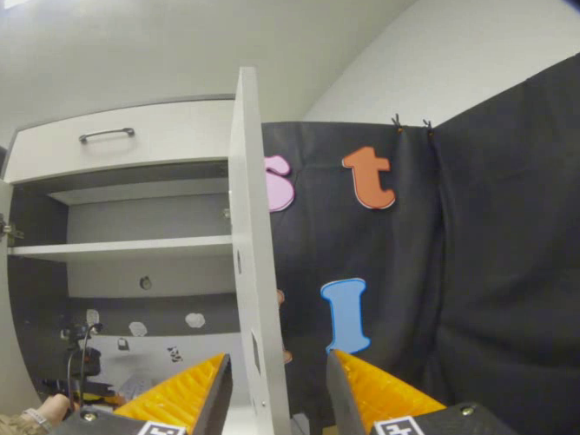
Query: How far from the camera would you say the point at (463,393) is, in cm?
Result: I'd say 63.8 centimetres.
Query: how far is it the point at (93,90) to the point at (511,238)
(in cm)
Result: Estimated: 266.0 centimetres.
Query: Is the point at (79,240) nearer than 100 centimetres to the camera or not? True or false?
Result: True
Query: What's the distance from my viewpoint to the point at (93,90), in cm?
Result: Looks like 154.4 centimetres.
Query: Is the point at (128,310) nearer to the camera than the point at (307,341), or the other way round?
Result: The nearer one is the point at (128,310).
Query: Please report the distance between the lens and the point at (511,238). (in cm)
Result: That's 68.8 centimetres.
